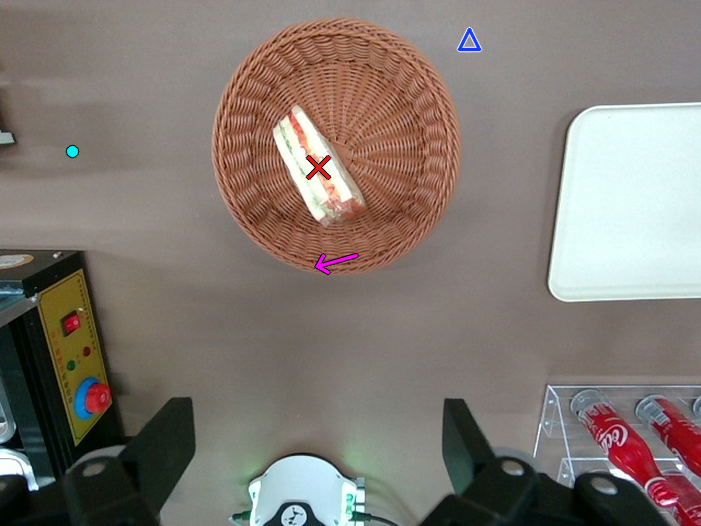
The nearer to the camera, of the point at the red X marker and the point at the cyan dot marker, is the point at the red X marker.
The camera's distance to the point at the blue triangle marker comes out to 50.3 cm.
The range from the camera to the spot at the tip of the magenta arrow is 54.7 cm.
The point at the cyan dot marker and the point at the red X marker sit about 34.3 cm from each other.
